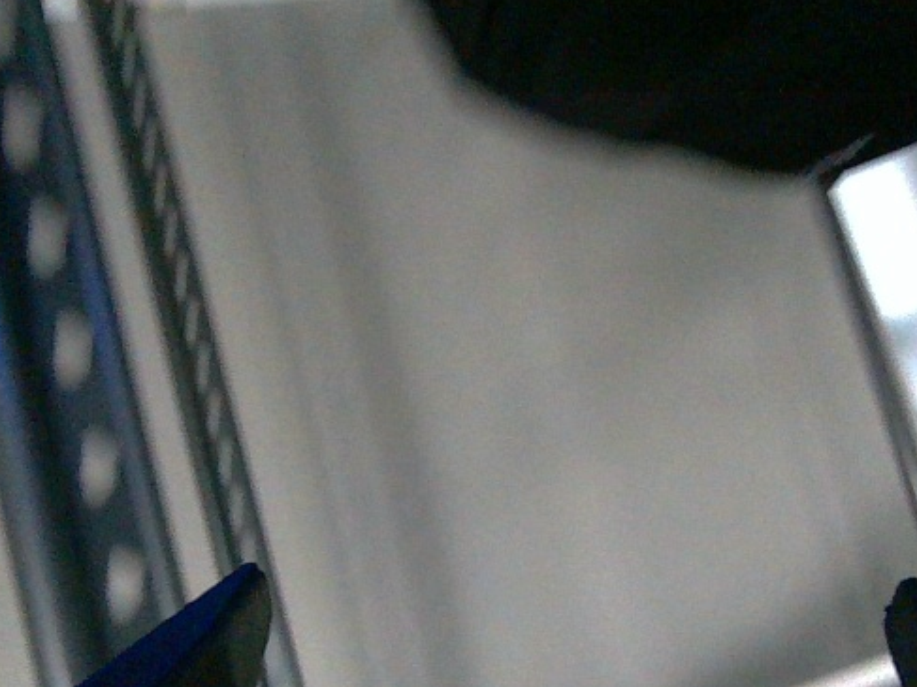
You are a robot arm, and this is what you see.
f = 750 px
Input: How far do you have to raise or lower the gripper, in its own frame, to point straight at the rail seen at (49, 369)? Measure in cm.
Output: 5.4 cm down.
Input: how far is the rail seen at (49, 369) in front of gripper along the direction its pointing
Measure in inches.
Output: 7.8 in.
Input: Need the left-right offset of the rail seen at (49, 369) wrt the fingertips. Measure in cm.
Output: 19.2 cm to the left.
